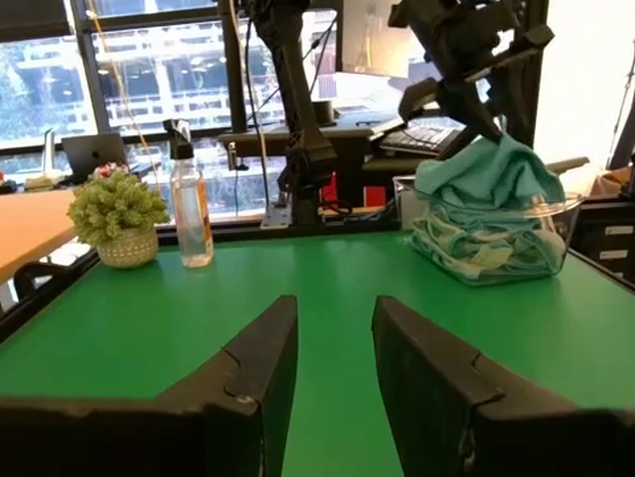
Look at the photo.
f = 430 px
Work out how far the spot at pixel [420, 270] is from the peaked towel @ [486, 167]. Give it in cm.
approximately 16.0 cm
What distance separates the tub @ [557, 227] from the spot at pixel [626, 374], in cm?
approximately 18.5 cm
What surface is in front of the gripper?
It is a flat green tabletop.
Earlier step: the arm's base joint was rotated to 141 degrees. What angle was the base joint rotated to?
The base joint was rotated to 141 degrees.
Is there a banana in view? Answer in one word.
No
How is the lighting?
Bright and backlit by windows.
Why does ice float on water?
Ice floats because it is less dense than liquid water.
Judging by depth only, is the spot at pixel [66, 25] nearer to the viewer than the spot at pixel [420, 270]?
no
